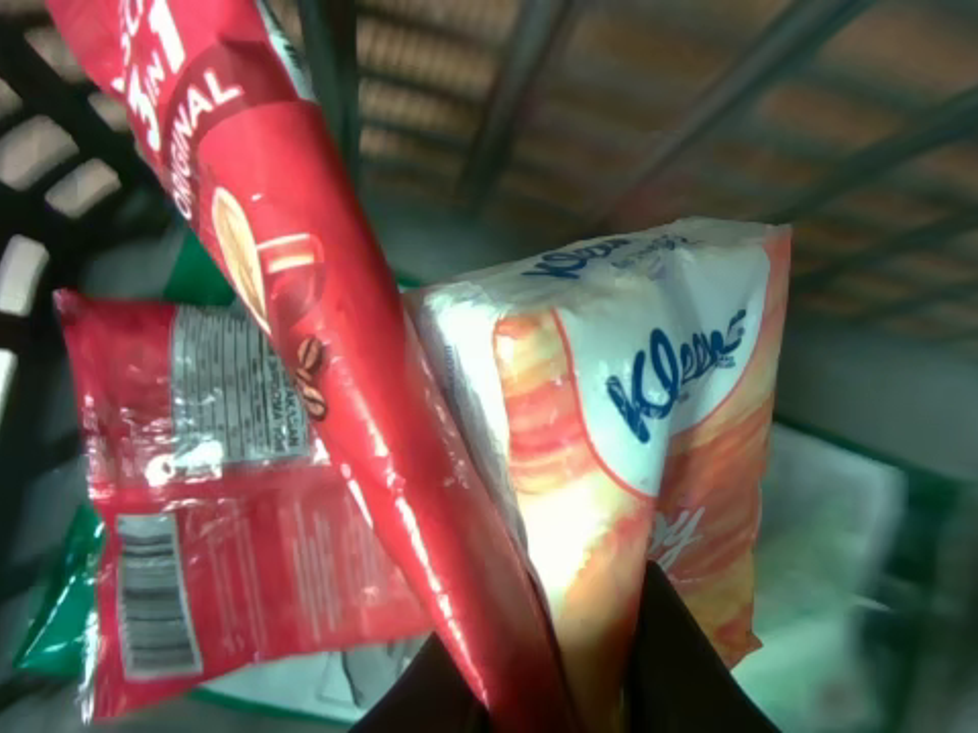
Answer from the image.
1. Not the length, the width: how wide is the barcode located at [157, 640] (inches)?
Maybe 0.7 inches.
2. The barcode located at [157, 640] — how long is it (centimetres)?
Maybe 4.2 centimetres.
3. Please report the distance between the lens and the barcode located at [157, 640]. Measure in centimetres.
16.7 centimetres, roughly.
